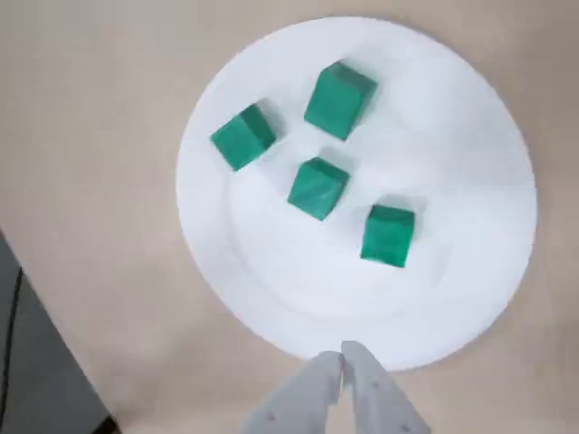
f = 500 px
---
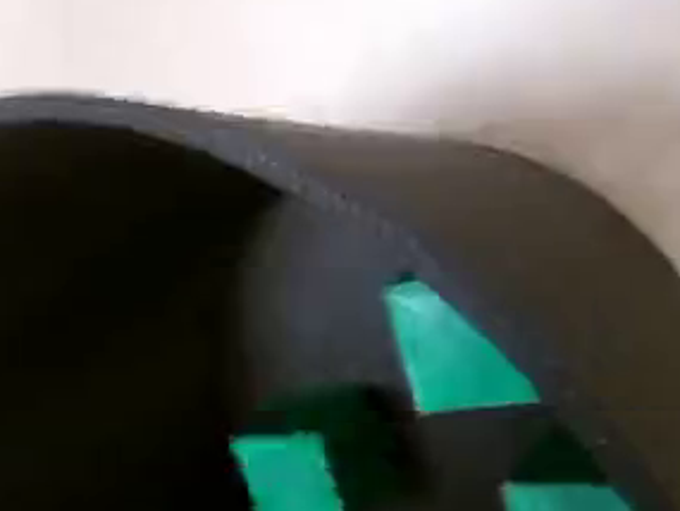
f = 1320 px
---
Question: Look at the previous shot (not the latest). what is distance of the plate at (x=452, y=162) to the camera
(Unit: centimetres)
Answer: 19.1

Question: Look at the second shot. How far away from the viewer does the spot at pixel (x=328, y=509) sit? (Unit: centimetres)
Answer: 21.9

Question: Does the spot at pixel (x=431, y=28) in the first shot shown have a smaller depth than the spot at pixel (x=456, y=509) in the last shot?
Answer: yep

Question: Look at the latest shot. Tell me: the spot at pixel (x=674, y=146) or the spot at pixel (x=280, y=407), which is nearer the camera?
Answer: spot at pixel (x=674, y=146)

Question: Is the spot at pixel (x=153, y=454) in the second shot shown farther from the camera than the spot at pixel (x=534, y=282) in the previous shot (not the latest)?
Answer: yep

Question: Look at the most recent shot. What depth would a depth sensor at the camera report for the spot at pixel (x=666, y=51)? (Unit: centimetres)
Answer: 15.8

